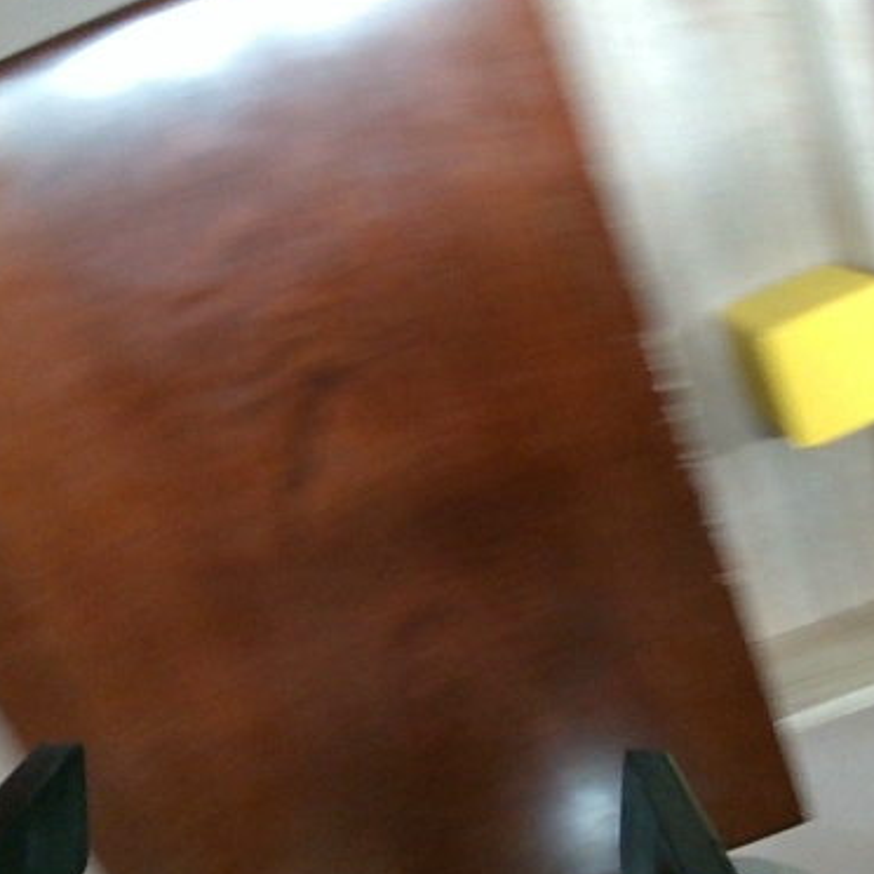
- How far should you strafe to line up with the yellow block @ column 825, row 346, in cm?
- Right 15.7 cm.
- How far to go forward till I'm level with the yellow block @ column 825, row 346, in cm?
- 16.7 cm.
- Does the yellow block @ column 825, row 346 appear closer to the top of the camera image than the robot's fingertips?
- Yes.
